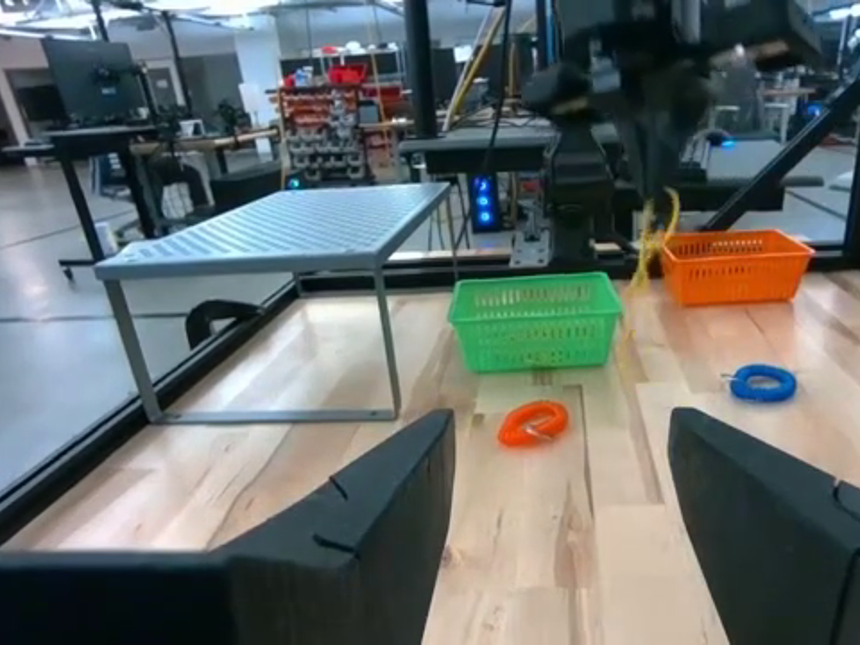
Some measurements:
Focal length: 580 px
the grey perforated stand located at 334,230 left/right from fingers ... 6.3 inches to the left
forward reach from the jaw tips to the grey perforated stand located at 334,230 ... 15.0 inches
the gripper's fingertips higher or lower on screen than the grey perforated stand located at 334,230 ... lower
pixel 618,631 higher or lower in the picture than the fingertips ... lower
